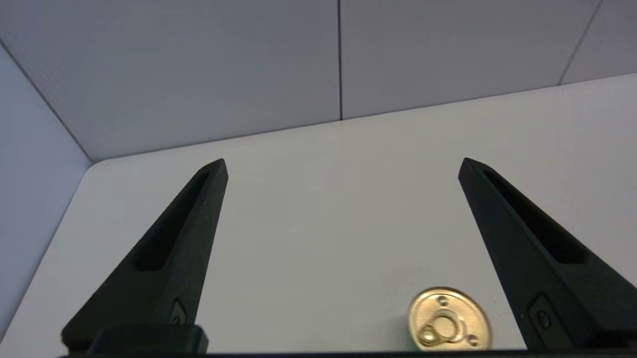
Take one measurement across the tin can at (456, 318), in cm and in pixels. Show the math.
Real size ≈ 6.5 cm
Opposite edges: (408, 318), (486, 318)
Apparent size = 486 - 408 = 78 px
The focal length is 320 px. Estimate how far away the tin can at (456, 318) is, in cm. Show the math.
Depth = focal length × real size / apparent size = 320 × 6.5 / 78 = 26.7 cm
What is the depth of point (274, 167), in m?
0.480
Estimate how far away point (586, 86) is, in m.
0.587
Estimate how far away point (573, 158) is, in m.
0.451
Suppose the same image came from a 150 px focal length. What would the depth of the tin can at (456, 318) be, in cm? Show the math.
Depth = focal length × real size / apparent size = 150 × 6.5 / 78 = 12.5 cm
